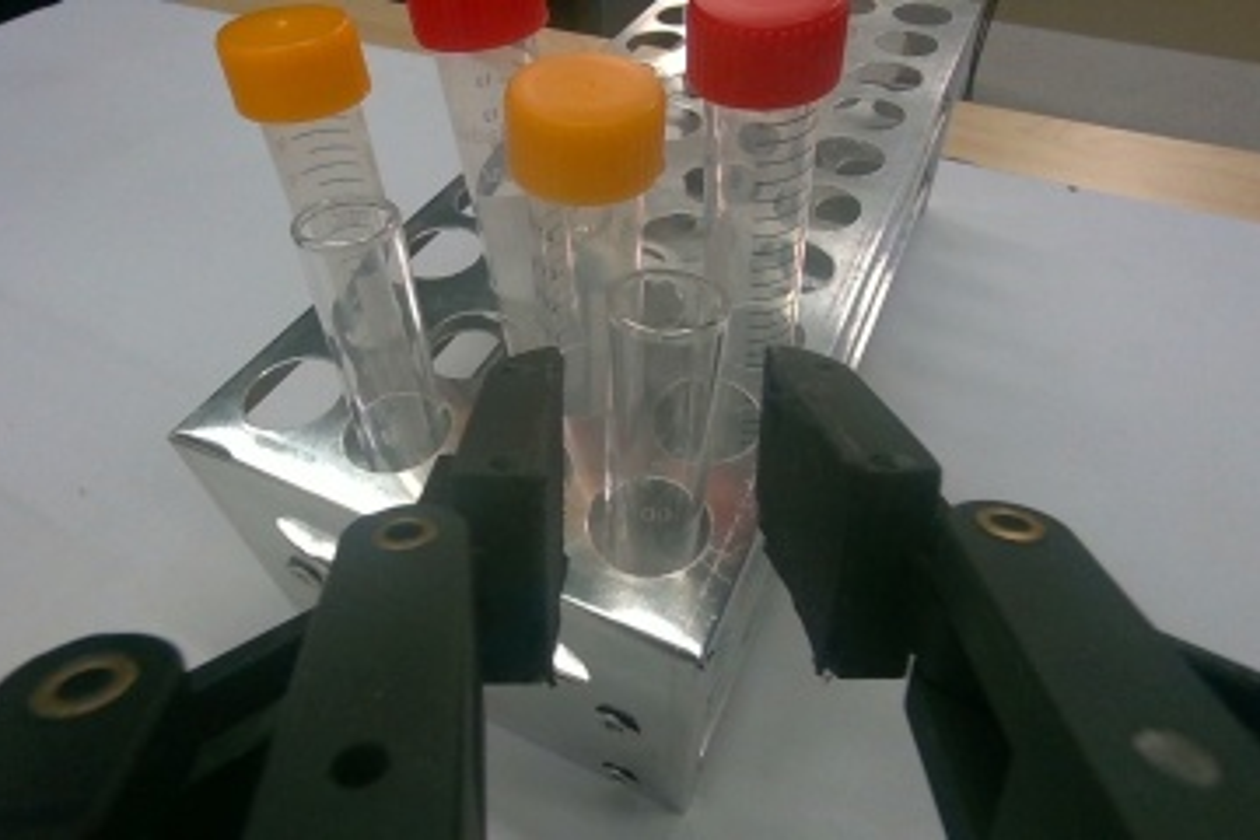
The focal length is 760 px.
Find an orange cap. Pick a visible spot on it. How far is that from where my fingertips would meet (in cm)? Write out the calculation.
Where the fingertips would meet: pixel (668, 464), depth: about 11.2 cm
Orange cap: pixel (292, 61), depth: about 11.1 cm
Forward = object depth - fingertip depth = 11.1 - 11.2 = -0.1 cm
Right of the fingertips: about -5.5 cm
Down from the fingertips: about -5.9 cm
Distance = sqrt(forward^2 + right^2 + down^2) = sqrt((-0.1)^2 + (-5.5)^2 + (-5.9)^2) = 8.1 cm
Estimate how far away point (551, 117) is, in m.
0.091
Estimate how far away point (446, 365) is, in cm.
14.2
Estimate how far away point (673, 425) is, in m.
0.090
